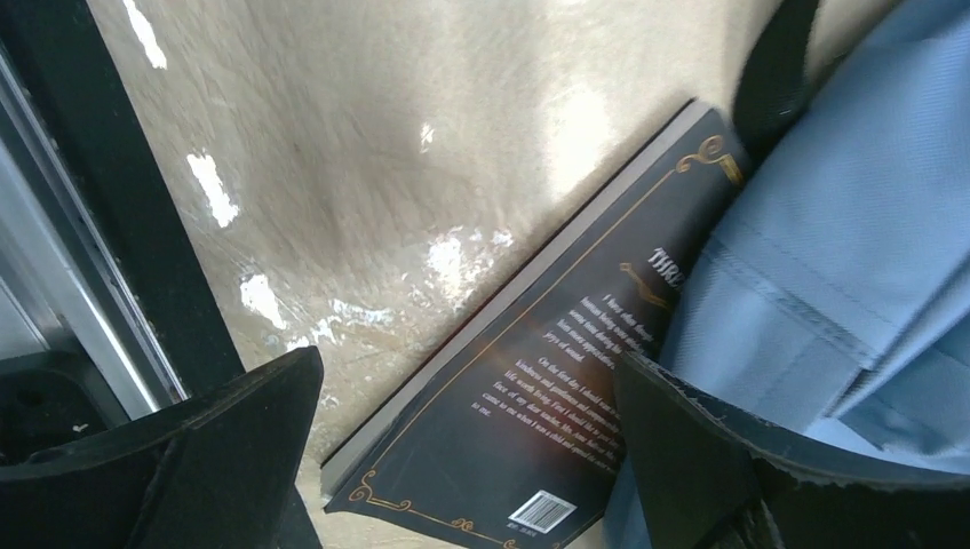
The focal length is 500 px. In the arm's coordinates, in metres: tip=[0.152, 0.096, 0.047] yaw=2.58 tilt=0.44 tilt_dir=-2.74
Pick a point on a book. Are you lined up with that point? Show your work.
Book: pixel (479, 462)
Going straight down, the gripper lands at: (441, 290)
Offset right in the picture: about 0.013 m
Offset up in the picture: about -0.085 m
Picture right, in the arm's axes = (cos(yaw), sin(yaw)) = (cos(2.58), sin(2.58)) = (-0.846, 0.533)
Picture up, in the arm's axes = (-sin(yaw), cos(yaw)) = (-0.533, -0.846)
Move = offset right * picture right + offset up * picture up = 0.013 * (-0.846, 0.533) + (-0.085) * (-0.533, -0.846) = (0.034, 0.079) m
Target = tip + move = (0.152, 0.096) + (0.034, 0.079) = (0.186, 0.175) m
Length of the move = sqrt(0.034^2 + 0.079^2) = 0.086 m
Lined up (within 0.02 m)? 0.086 >= 0.02, so no
